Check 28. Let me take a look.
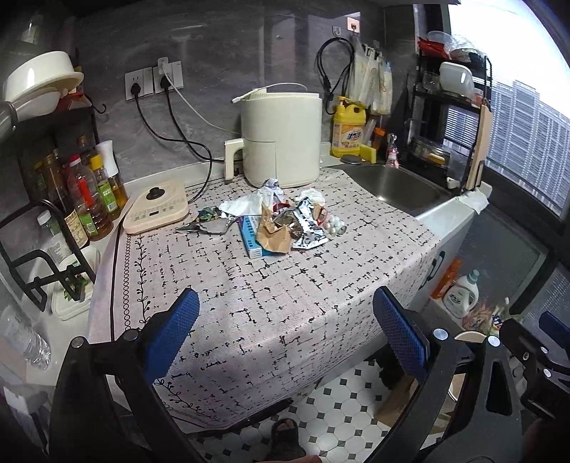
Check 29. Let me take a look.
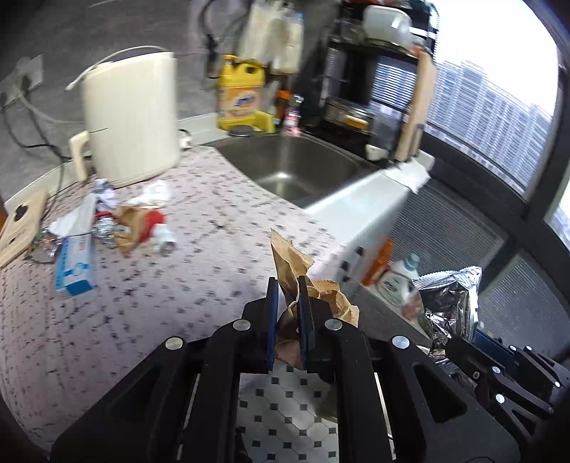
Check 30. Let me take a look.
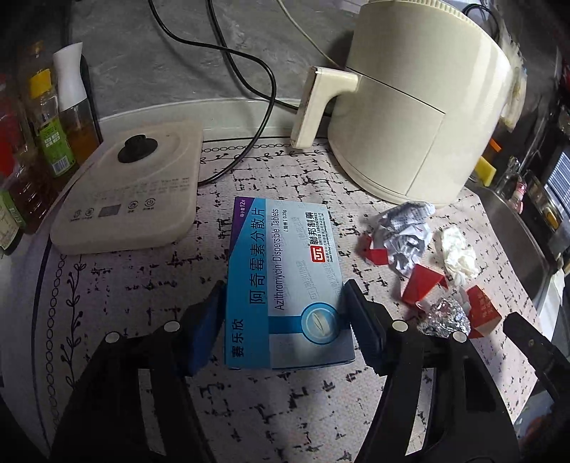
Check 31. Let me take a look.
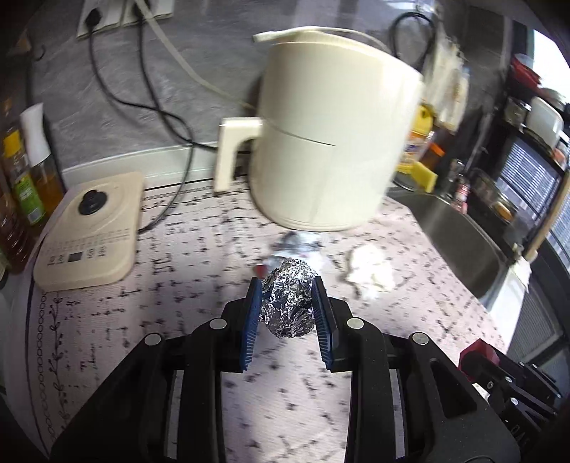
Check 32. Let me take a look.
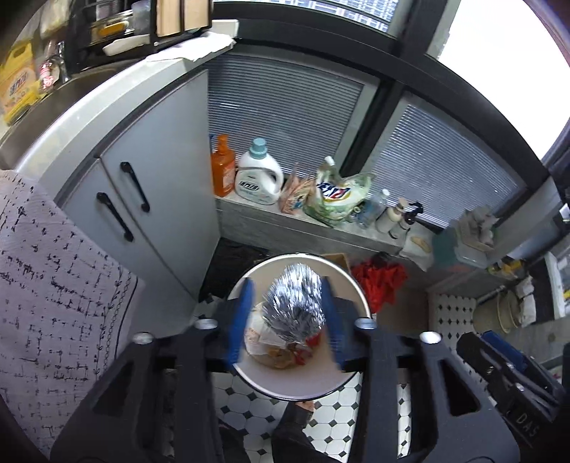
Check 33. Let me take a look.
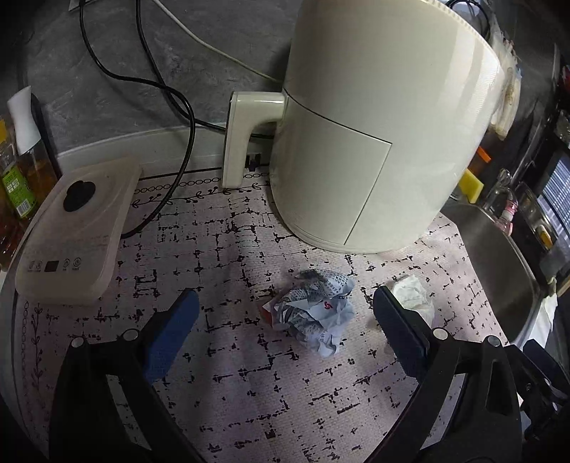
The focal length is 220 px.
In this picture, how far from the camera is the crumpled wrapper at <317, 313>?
13.5 cm.
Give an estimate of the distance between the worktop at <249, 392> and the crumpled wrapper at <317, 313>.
8.3 cm.
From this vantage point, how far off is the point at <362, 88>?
11.3 cm.
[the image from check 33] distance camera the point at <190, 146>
20.9 cm.
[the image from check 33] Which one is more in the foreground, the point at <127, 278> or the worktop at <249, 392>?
The worktop at <249, 392>.
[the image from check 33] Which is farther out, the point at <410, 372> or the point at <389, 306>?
The point at <389, 306>.
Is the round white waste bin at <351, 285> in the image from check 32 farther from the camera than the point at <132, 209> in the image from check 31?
Yes.
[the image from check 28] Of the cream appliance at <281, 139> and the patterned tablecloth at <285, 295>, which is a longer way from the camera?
The cream appliance.
